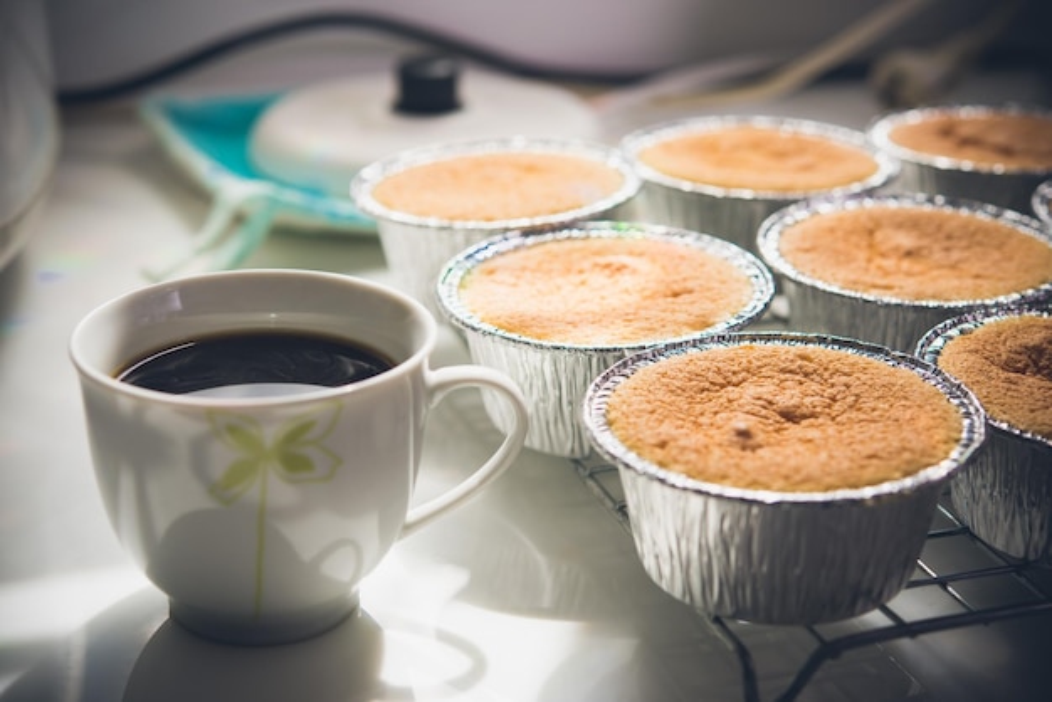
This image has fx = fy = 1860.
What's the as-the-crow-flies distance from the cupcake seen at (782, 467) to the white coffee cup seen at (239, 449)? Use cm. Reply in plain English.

The distance from the cupcake seen at (782, 467) to the white coffee cup seen at (239, 449) is 12 cm.

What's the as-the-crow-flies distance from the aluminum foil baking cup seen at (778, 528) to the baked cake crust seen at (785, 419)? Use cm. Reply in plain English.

The distance from the aluminum foil baking cup seen at (778, 528) to the baked cake crust seen at (785, 419) is 4 cm.

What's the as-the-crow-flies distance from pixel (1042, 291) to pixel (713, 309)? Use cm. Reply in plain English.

The distance from pixel (1042, 291) to pixel (713, 309) is 9 cm.

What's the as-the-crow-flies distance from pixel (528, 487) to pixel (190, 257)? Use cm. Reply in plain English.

The distance from pixel (528, 487) to pixel (190, 257) is 19 cm.

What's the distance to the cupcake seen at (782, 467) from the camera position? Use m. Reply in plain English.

The cupcake seen at (782, 467) appears at a camera distance of 0.41 m.

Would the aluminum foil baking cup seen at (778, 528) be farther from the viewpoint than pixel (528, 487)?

No

